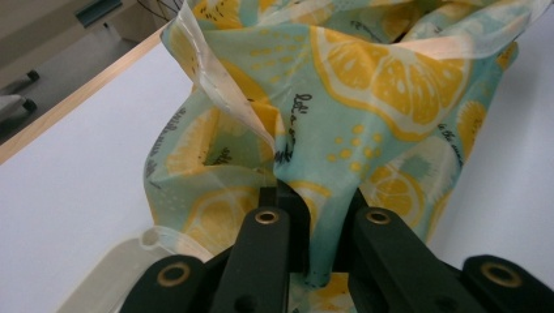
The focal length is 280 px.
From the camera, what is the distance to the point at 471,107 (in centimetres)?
16.7

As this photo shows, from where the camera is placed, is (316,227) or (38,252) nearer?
(316,227)

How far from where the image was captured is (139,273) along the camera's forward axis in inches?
7.93

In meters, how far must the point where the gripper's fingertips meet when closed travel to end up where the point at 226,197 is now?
0.031

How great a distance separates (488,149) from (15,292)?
0.378m

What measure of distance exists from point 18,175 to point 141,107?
0.143 metres

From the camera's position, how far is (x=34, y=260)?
231 millimetres

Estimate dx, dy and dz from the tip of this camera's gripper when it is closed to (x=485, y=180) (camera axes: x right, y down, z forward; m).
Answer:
(0.138, 0.010, 0.087)

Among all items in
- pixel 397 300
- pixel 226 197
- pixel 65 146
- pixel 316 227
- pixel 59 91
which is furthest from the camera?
pixel 59 91

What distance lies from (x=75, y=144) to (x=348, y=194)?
1.108 ft

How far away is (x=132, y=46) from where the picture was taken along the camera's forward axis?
169.1 cm

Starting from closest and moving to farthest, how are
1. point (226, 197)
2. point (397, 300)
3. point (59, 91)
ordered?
point (397, 300)
point (226, 197)
point (59, 91)

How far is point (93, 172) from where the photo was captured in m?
0.280

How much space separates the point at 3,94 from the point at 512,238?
6.969 feet

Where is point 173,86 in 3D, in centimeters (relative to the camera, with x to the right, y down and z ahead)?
(-12.6, -8.5, 34.4)

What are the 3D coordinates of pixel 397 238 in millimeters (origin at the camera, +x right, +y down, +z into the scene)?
(28, 19, 66)

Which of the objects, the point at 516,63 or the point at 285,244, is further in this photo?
the point at 516,63

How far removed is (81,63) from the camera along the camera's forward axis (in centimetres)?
168.9

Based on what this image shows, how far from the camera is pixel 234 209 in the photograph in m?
0.115

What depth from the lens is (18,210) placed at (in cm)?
26.8

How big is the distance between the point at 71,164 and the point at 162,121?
10.2cm

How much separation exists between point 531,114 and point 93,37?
7.570 ft

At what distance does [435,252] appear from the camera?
0.179 metres

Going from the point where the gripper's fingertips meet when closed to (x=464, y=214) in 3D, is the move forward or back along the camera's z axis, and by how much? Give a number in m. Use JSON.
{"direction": "forward", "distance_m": 0.076}

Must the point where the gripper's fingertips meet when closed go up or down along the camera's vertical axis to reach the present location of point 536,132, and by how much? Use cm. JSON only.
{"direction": "up", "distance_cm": 2.6}

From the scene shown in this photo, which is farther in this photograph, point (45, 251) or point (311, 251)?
point (45, 251)

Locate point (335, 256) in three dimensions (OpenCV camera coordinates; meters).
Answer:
(0.017, 0.029, 0.083)
